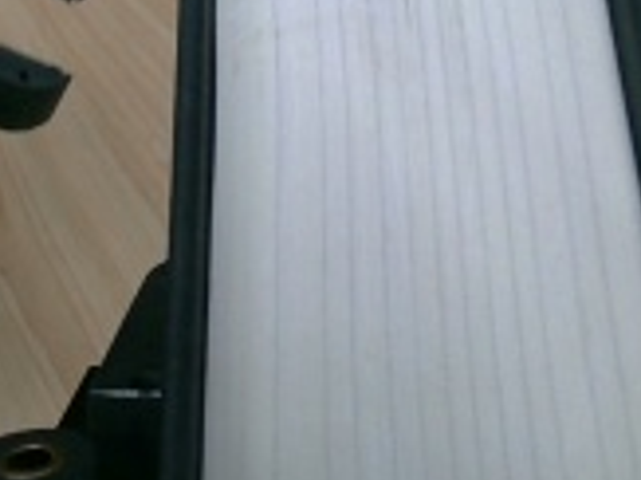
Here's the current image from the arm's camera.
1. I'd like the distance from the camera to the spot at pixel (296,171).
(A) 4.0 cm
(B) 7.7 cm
B
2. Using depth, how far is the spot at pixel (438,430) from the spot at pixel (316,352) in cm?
1.2 cm.
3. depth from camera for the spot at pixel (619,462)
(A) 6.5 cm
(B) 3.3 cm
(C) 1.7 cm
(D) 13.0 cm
A
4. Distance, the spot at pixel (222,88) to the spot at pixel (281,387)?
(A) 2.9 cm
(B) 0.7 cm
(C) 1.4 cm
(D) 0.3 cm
A
